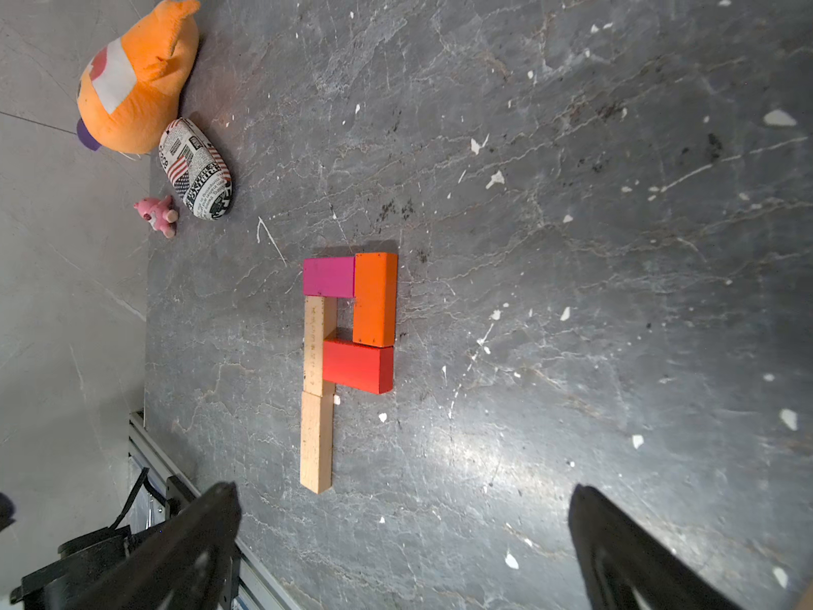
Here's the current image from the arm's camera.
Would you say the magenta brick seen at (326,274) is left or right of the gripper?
left
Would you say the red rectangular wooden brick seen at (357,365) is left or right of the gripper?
left
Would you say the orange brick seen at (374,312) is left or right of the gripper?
left
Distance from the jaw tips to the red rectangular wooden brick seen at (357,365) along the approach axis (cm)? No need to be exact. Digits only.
14
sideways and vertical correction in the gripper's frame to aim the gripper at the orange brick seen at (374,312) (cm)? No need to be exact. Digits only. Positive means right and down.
[-3, 2]
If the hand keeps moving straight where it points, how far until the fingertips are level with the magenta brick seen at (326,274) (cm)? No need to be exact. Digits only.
18
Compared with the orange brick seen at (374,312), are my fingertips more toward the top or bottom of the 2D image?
bottom
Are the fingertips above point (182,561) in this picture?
yes
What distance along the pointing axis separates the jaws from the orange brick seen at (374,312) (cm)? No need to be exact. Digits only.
15
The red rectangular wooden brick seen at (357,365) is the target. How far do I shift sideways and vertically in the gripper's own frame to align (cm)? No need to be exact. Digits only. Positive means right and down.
[-4, 6]
